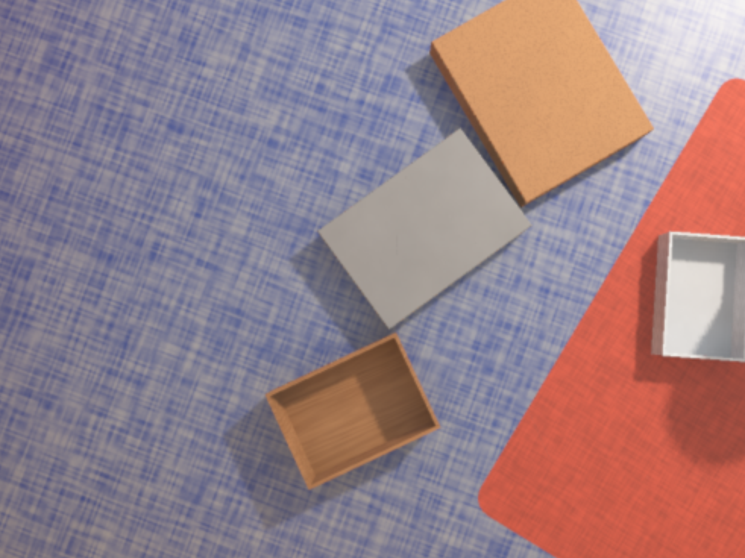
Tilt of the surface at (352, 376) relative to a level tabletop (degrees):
0 deg
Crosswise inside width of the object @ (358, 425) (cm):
8 cm
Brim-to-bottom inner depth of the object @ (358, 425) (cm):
3 cm
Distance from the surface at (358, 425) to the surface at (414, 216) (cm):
18 cm
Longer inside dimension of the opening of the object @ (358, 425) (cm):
11 cm
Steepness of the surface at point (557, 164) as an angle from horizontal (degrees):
0 deg
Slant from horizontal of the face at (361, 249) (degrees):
0 deg
